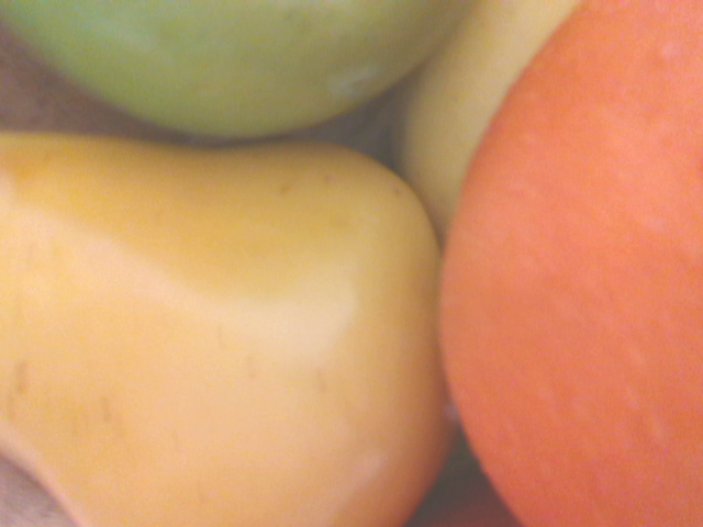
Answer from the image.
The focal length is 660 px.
So how far is the surface at (152, 365) from the surface at (279, 299)? [cm] Just the number.
1.4

Estimate the distance from the camera to the surface at (480, 391). [cm] Just the number.
6.1

Work out how far the surface at (380, 247) is from the camera's viewpoint. [cm] Just the number.
7.5

